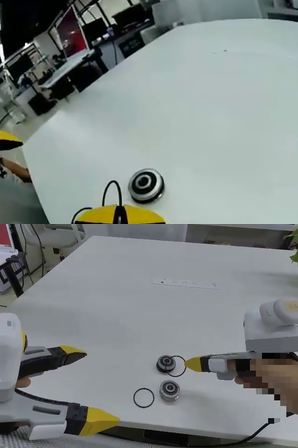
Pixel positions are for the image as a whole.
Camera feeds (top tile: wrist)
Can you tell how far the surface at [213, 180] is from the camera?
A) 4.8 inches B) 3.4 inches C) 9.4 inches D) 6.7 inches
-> D
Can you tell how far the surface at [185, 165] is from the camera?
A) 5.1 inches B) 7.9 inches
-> B
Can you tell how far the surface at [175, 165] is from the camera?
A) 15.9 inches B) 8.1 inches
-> B
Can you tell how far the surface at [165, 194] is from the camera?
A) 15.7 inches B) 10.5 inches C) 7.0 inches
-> C
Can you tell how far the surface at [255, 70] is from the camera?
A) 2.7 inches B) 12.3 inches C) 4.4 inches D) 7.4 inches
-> B
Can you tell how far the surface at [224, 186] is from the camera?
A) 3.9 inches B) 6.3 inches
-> B
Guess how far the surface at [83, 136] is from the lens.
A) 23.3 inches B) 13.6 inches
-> B
